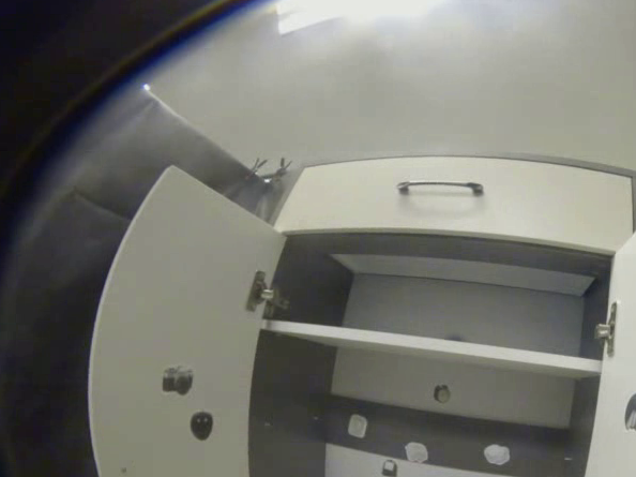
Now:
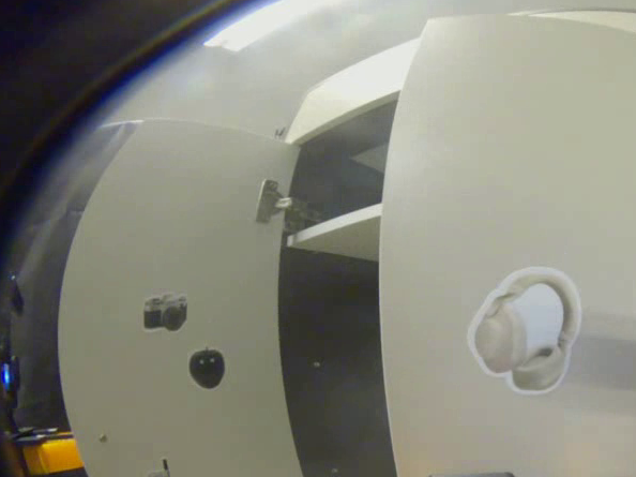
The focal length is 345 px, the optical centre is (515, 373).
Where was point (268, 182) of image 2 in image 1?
[258, 273]
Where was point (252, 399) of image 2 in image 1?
[228, 450]
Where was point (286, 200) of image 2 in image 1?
[269, 292]
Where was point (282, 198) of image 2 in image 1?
[266, 290]
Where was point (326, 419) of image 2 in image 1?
[268, 465]
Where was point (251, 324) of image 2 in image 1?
[233, 393]
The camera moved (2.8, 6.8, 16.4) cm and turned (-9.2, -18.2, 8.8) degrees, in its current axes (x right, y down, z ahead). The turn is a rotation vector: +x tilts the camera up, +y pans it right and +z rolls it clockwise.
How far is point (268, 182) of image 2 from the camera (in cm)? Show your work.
Same point in image 1: (258, 273)
Lens distortion: too large to triangulate
Depth ≈ 24.3 cm
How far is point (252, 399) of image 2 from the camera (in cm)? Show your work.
Same point in image 1: (228, 450)
Lens distortion: too large to triangulate
Depth ≈ 26.7 cm
